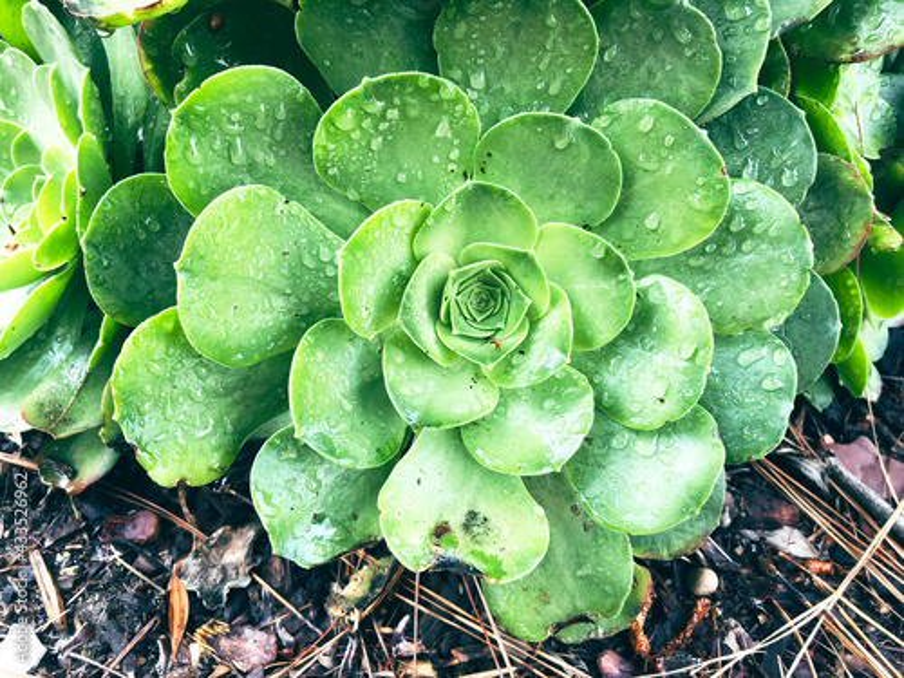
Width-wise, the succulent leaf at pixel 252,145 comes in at five centimetres.
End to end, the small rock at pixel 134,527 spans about two centimetres.
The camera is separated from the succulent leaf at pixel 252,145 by twenty-three centimetres.
